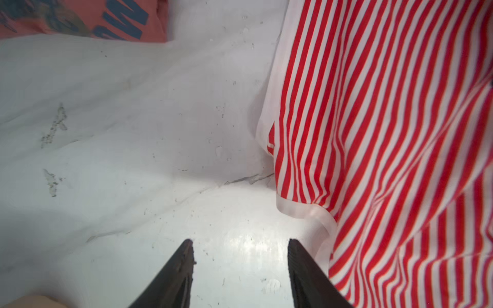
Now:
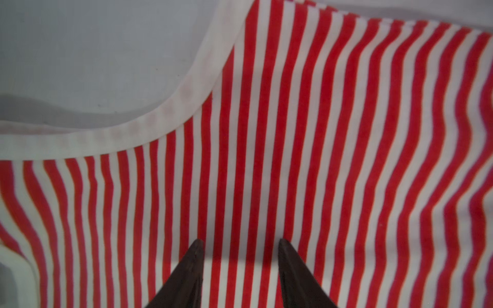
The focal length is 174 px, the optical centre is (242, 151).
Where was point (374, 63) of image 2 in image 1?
out of view
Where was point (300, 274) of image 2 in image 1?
on the gripper
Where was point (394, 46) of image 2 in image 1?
out of view
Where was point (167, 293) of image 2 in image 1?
on the gripper
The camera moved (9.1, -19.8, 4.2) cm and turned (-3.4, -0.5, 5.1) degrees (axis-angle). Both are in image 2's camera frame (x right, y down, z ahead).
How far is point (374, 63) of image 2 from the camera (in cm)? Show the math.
Match in image 1: out of view, so can't triangulate
Depth ≈ 8.0 cm
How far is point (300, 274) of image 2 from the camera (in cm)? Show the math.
Match in image 1: it moves with the camera, so can't triangulate
Depth ≈ 6.8 cm
